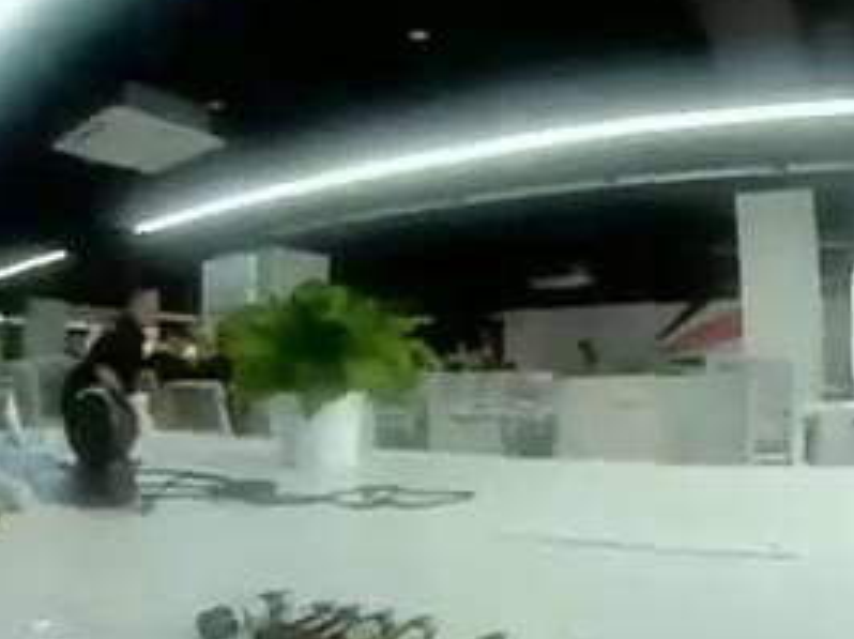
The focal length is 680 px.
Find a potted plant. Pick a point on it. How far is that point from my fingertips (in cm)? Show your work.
Where the fingertips would meet: pixel (538, 632), depth ≈ 12.8 cm
Potted plant: pixel (316, 351), depth ≈ 105.0 cm
Forward = object depth - fingertip depth = 105.0 - 12.8 = 92.2 cm
Right of the fingertips ≈ -27.3 cm
Down from the fingertips ≈ -6.3 cm
Distance = √(forward² + right² + down²) = √(92.2² + (-27.3)² + (-6.3)²) = 96.4 cm
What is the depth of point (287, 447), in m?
1.107
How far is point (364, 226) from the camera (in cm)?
597.3
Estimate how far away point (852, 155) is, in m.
4.529
